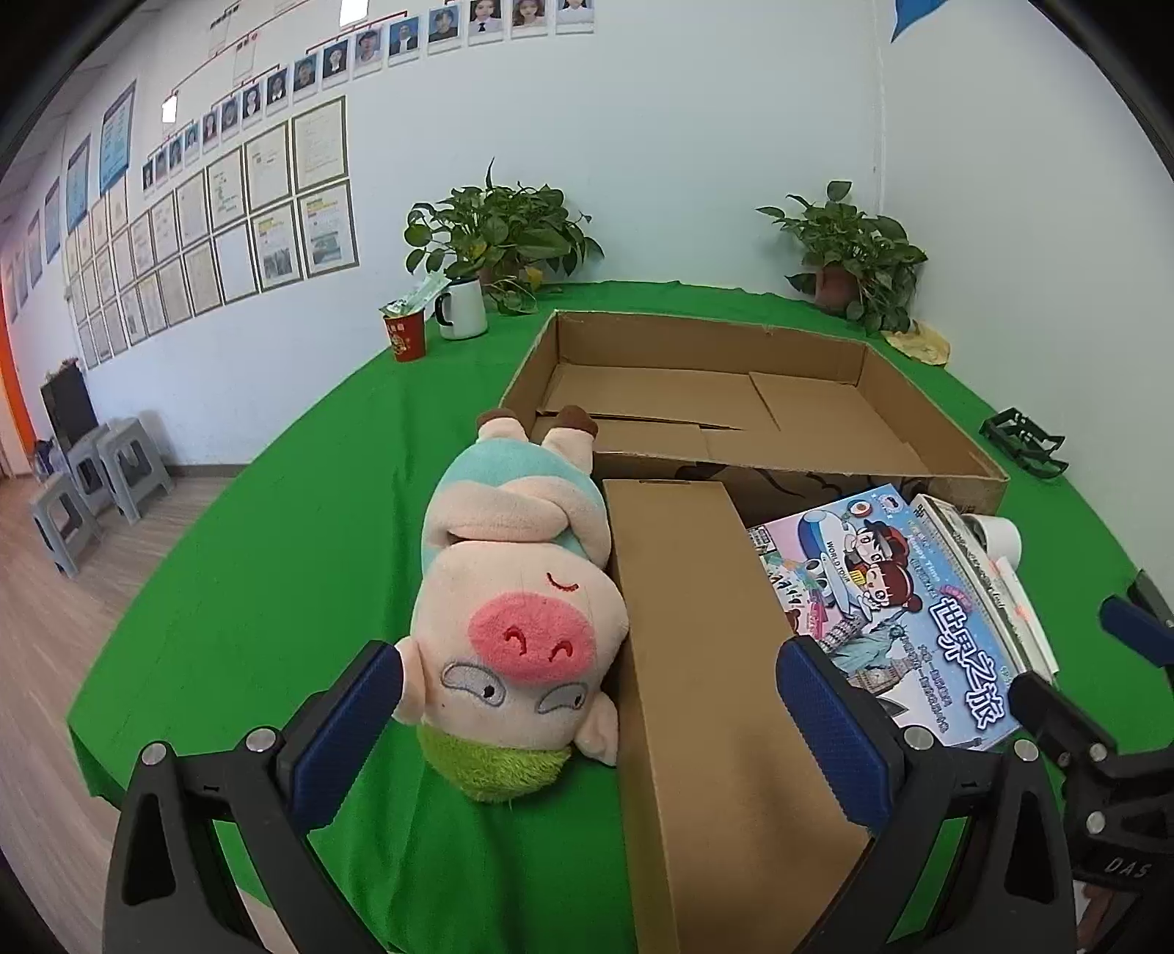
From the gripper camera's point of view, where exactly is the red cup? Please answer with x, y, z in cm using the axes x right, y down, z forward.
[-29.0, -28.1, 64.1]
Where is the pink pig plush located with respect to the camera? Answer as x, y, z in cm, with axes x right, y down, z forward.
[-2.2, 3.8, 14.5]
